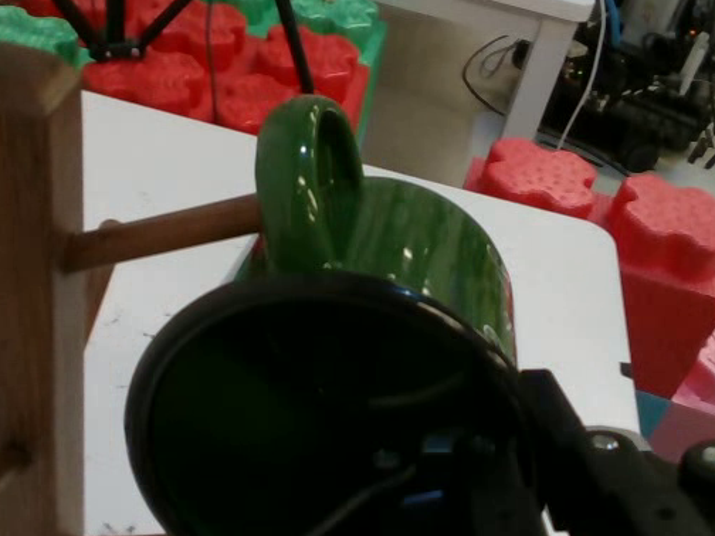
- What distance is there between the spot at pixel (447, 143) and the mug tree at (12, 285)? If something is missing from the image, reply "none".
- 73.5 inches
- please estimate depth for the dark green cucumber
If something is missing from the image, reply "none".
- none
